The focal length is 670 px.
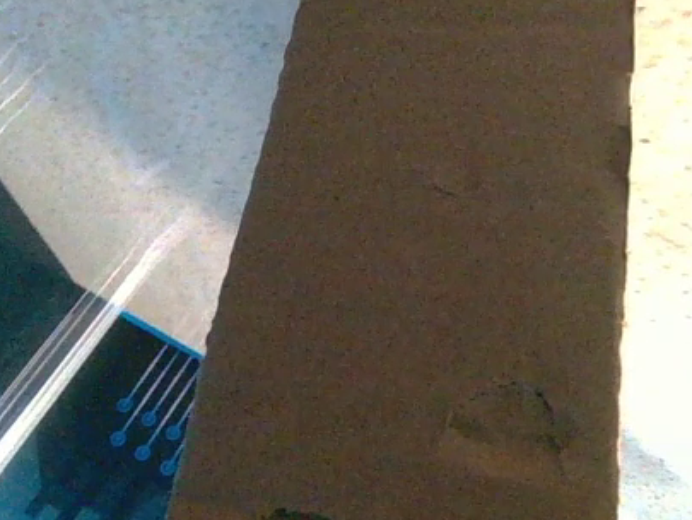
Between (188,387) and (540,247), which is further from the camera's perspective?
(188,387)

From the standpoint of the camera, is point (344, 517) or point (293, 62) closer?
point (344, 517)

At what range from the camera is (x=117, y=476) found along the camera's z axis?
0.800 meters

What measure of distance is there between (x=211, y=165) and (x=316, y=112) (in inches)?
12.07

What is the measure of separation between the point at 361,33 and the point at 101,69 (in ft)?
1.004

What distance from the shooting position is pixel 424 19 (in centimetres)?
9.9

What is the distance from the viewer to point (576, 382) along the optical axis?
2.96 inches

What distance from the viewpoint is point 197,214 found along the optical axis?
1.517ft

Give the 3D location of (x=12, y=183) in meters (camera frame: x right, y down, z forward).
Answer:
(-0.301, -0.068, 0.624)

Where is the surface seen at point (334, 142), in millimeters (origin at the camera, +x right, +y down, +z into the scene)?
(-2, -16, 92)

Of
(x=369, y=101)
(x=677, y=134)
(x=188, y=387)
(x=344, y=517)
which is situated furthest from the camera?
(x=188, y=387)

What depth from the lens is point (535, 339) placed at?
77mm

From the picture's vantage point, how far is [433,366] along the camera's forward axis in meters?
0.078

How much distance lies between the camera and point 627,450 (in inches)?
16.07

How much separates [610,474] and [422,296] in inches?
1.16

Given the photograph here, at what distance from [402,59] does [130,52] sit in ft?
0.914

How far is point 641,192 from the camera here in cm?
23.5
